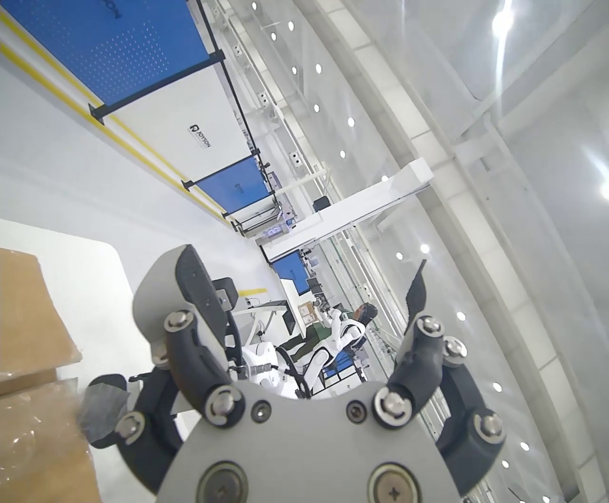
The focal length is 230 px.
Between pixel 382,23 and the high white ceiling located at 476,118, the one that comes first in depth is the high white ceiling located at 476,118.
In camera coordinates, pixel 341,176 has a depth of 7.01 m.
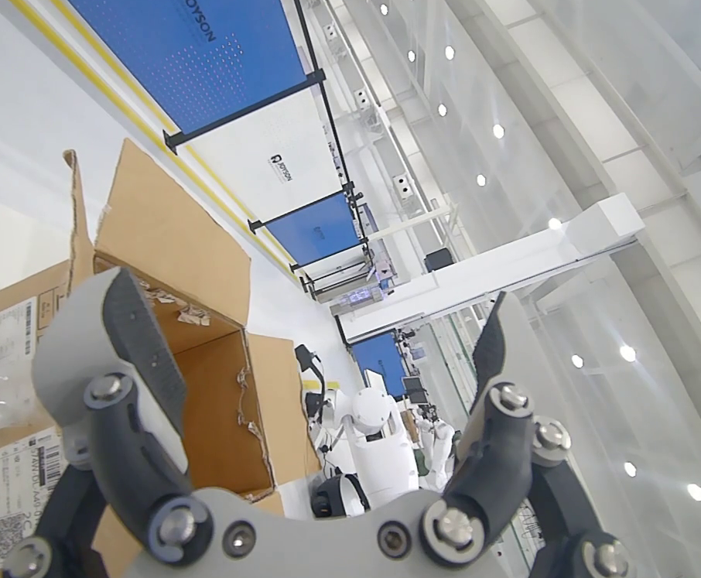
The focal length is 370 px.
Between the box located at 179,257 and pixel 483,1, the one that comes first in depth is the box located at 179,257.
In camera coordinates, pixel 619,317 has a depth of 5.55 m.
